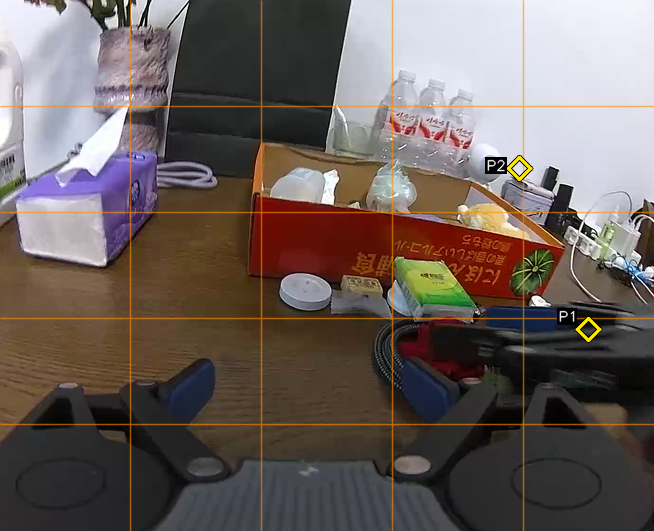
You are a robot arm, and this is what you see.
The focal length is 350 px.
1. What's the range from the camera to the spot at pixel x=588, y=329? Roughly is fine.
124 mm
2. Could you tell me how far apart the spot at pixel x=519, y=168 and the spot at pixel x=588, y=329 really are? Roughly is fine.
741 mm
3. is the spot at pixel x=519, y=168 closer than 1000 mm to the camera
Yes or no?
yes
